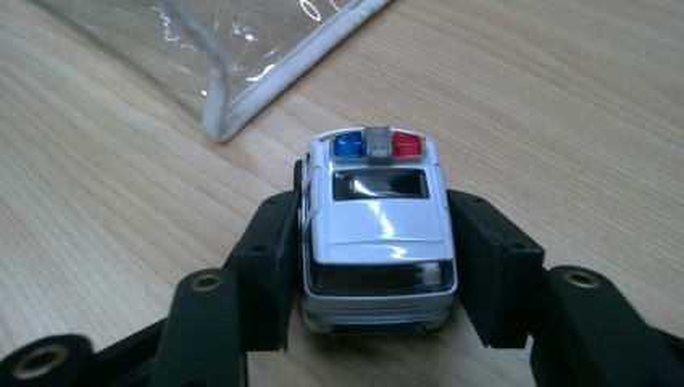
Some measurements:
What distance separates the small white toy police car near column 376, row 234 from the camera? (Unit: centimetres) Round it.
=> Looks like 7cm.
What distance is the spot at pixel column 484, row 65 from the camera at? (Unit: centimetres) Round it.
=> Depth: 16cm.
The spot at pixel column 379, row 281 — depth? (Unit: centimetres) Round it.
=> The spot at pixel column 379, row 281 sits about 7cm away.
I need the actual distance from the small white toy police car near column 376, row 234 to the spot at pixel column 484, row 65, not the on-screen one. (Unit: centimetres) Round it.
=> I'd say 12cm.
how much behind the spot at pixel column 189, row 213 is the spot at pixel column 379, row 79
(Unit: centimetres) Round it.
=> Roughly 3cm.
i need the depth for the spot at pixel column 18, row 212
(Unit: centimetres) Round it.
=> The depth is 12cm.
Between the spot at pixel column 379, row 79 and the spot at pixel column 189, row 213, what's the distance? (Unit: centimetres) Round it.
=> About 9cm.
